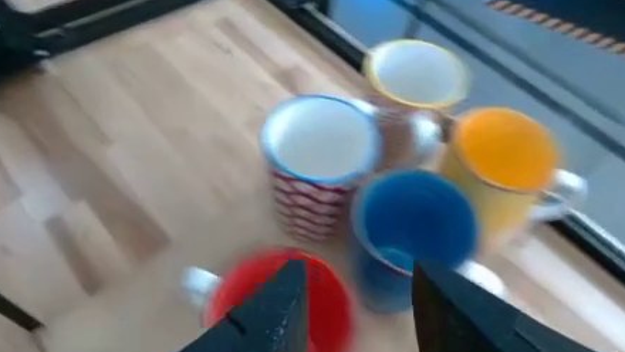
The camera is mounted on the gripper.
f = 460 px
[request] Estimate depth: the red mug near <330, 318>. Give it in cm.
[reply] 27.9
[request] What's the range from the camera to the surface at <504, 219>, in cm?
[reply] 36.2
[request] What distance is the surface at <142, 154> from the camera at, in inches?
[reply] 20.1
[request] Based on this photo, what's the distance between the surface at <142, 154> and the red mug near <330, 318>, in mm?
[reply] 323
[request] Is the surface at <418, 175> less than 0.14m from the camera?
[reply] no
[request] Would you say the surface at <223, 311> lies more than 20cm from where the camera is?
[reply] yes
